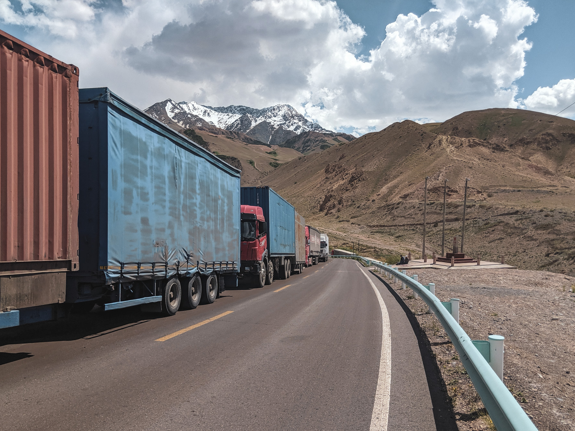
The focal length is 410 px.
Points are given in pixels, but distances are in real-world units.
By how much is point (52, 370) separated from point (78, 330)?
8.67 feet

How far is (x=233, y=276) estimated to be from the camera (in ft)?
43.9

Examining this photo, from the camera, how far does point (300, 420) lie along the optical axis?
377cm

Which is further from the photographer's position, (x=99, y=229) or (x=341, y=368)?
(x=99, y=229)

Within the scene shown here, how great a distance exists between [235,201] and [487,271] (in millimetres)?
19909

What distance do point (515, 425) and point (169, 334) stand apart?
579 cm

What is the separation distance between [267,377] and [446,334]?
404 centimetres

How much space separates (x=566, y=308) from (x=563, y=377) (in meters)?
8.02

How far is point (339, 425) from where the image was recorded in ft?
12.0

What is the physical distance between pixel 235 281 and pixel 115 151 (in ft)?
23.8

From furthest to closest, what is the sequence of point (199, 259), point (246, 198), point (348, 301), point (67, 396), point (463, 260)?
point (463, 260) > point (246, 198) > point (348, 301) > point (199, 259) > point (67, 396)

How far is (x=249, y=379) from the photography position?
4.86 metres

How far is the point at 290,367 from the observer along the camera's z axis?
5.39 meters

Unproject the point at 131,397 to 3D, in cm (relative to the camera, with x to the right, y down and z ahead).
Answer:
(-159, 186, 419)

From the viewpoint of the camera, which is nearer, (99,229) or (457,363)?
(457,363)

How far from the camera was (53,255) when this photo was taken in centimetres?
565

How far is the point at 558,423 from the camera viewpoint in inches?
147

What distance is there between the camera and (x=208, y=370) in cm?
519

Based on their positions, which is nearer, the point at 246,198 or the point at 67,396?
the point at 67,396

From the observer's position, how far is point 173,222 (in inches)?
354

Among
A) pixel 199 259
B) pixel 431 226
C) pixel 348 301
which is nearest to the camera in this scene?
pixel 199 259

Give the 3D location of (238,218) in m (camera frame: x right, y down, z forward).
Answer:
(-1.66, 0.11, 14.05)

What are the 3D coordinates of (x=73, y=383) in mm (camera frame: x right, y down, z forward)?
(-2382, 1875, 4585)
